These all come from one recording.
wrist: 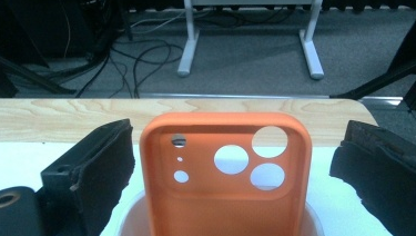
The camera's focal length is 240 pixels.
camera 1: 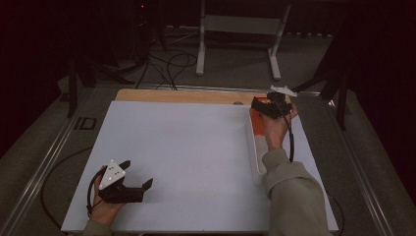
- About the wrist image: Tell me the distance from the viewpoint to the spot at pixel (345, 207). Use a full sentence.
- From the look of it, the spot at pixel (345, 207) is 215 mm from the camera.
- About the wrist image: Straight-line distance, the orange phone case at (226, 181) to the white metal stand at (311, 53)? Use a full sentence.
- The real-world distance between the orange phone case at (226, 181) and the white metal stand at (311, 53) is approximately 1535 mm.
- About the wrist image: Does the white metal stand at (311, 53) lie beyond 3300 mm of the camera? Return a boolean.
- false
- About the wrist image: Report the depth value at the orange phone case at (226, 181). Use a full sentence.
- The range from the camera to the orange phone case at (226, 181) is 120 mm.
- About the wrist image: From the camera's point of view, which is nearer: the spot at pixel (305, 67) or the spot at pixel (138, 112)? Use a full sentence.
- Out of the spot at pixel (305, 67) and the spot at pixel (138, 112), closest to the camera is the spot at pixel (138, 112).
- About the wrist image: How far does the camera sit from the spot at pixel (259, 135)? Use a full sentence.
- Relative to the camera, the spot at pixel (259, 135) sits at a depth of 287 mm.
